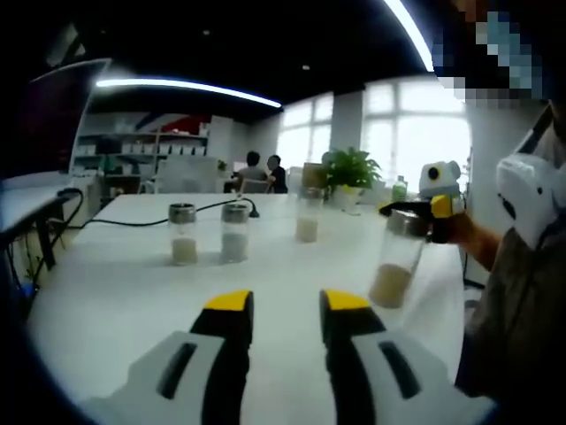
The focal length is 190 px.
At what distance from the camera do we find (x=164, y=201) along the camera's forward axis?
2.283 ft

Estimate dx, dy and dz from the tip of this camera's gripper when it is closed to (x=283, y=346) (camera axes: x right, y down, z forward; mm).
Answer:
(0, 77, 15)

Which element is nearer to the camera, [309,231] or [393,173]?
[309,231]

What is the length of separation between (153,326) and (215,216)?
18.59 inches

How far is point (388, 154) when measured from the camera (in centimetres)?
230.5

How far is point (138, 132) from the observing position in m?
3.24

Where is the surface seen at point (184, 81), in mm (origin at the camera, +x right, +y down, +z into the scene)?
(-1914, -2431, 2452)

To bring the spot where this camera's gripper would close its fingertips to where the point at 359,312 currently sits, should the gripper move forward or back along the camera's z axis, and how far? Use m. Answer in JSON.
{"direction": "back", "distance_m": 0.042}

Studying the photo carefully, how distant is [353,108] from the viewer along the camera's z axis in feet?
8.75

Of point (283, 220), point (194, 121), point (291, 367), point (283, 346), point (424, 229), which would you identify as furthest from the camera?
point (194, 121)

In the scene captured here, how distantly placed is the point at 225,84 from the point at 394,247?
4.48 m

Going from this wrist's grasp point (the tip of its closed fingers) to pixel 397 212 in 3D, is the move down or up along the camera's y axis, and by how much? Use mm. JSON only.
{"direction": "up", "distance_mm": 48}

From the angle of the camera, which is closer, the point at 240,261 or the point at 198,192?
the point at 240,261

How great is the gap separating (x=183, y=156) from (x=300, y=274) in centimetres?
144.1

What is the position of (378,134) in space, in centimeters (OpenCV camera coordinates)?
(140.9, -115.8, 239.2)

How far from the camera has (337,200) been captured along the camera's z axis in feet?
3.43

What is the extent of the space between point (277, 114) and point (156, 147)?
10.615 ft

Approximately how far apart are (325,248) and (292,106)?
435.8 cm

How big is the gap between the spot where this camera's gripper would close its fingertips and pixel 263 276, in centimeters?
15.2

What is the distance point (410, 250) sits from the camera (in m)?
0.17

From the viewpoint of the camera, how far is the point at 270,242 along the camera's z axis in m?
0.41

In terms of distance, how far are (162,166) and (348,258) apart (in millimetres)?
2564

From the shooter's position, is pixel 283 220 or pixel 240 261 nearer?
pixel 240 261

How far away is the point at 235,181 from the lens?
2857 millimetres

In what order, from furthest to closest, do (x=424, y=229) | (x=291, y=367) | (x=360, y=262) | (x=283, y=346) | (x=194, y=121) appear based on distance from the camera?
1. (x=194, y=121)
2. (x=360, y=262)
3. (x=424, y=229)
4. (x=283, y=346)
5. (x=291, y=367)

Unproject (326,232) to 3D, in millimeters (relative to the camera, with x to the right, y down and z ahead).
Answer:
(120, 65, 536)

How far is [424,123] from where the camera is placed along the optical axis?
5.867 feet
